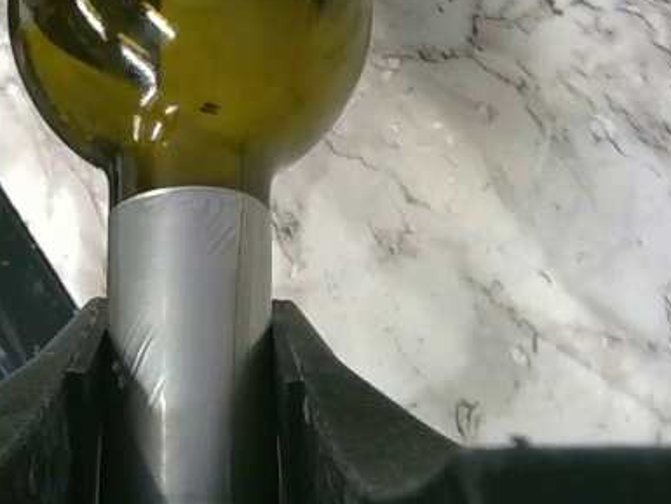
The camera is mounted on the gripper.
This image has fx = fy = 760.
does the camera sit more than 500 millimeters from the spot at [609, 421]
No.
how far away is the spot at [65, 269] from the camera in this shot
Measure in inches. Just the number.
13.3
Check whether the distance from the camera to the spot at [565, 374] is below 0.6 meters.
Yes.
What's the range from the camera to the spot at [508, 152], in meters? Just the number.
0.241
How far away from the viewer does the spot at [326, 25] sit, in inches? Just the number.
5.3
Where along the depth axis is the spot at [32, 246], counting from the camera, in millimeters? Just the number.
344
